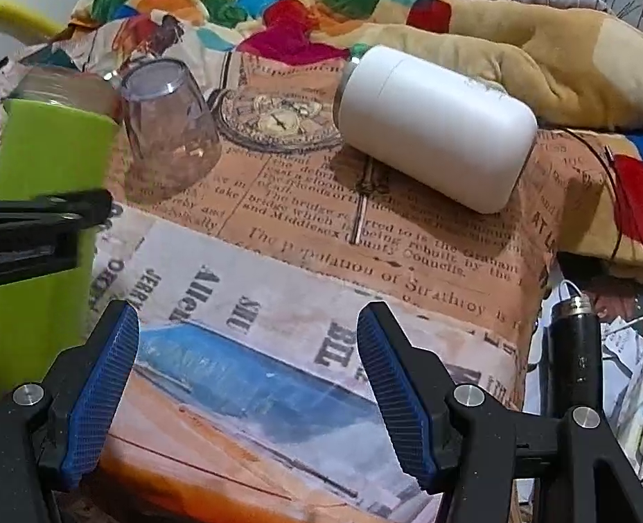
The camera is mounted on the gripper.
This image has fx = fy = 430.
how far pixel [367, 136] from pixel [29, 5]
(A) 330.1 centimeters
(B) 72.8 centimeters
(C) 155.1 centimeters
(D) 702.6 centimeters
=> (C)
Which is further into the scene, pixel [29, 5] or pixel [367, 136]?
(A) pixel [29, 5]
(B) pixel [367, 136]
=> (A)
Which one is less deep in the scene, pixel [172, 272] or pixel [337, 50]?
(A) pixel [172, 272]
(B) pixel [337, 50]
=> (A)
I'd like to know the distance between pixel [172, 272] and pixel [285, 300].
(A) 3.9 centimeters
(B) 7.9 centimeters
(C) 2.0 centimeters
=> (B)
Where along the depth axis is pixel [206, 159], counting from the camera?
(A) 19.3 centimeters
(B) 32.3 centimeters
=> (B)
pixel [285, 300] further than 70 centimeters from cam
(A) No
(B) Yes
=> (A)
